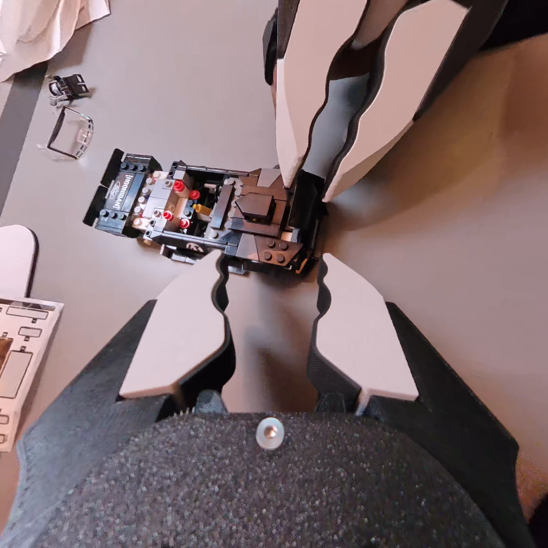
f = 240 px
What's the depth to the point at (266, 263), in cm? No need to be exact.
around 14 centimetres

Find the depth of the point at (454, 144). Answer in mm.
around 166 millimetres

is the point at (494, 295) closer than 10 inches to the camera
yes

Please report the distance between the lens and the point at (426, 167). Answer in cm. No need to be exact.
around 17 centimetres

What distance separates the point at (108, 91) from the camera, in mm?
around 246 millimetres

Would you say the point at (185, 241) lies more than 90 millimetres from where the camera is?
yes

